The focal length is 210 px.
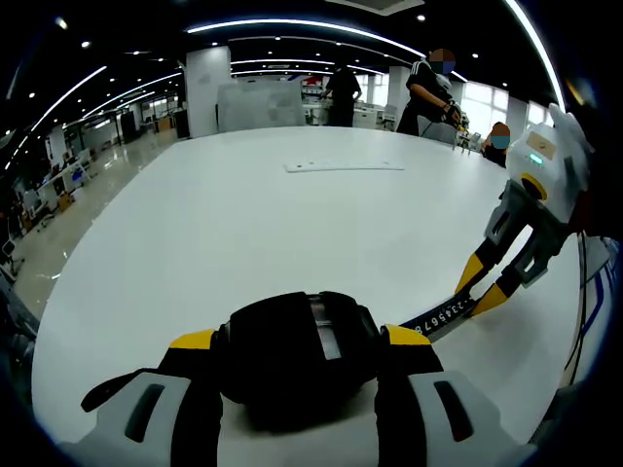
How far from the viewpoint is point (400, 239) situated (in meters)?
0.25

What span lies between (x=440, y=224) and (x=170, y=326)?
38.0 centimetres

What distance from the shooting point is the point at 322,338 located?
7.2 cm

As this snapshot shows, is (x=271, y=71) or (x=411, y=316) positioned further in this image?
(x=271, y=71)

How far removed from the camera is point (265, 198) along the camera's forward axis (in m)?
0.32

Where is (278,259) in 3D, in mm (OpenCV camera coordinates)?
(-29, 23, 217)

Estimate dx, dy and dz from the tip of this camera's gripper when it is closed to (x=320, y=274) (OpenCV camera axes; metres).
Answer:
(0.011, -0.022, 0.086)

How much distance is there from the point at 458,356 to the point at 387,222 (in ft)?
0.66

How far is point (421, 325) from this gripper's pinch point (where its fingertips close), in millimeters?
97

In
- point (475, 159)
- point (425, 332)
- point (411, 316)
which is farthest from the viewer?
point (475, 159)

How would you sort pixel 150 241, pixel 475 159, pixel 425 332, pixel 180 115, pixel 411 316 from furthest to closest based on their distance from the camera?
pixel 180 115
pixel 475 159
pixel 150 241
pixel 411 316
pixel 425 332

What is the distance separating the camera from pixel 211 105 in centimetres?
319.3

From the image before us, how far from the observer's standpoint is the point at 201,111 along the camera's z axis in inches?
124.47

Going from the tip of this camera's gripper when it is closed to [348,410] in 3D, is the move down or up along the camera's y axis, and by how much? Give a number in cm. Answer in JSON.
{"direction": "down", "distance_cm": 5.9}

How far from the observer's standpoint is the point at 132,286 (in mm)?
169

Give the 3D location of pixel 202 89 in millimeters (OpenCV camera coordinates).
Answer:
(-2036, -2915, 2911)

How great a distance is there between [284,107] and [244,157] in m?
0.62

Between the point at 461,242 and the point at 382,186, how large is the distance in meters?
0.19

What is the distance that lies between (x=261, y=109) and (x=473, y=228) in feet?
3.37

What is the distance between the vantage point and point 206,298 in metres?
0.17

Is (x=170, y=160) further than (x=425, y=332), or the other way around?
(x=170, y=160)

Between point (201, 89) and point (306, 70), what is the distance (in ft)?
11.58

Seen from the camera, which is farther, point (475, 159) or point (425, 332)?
point (475, 159)

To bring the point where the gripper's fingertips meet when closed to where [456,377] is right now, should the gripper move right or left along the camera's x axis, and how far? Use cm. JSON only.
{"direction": "right", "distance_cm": 5.3}

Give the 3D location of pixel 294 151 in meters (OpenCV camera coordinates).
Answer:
(-0.033, -0.242, 0.542)

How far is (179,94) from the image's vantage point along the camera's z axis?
314.4 cm

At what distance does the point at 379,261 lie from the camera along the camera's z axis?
0.22 m
